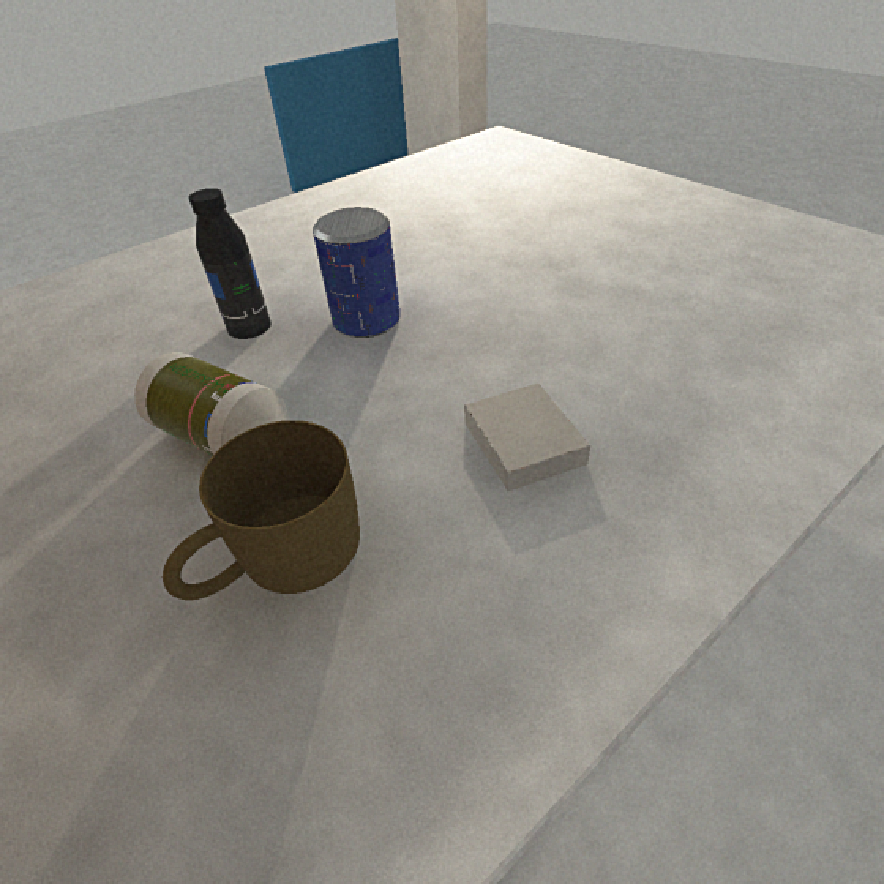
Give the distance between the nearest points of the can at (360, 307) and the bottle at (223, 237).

~6.8 cm

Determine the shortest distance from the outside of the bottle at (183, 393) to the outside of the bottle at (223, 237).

~9.7 cm

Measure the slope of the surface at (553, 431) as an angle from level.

~0°

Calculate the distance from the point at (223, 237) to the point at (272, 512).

~27.7 cm

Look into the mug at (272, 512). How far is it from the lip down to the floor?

~7.4 cm

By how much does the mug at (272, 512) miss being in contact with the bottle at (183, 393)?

~0.6 cm

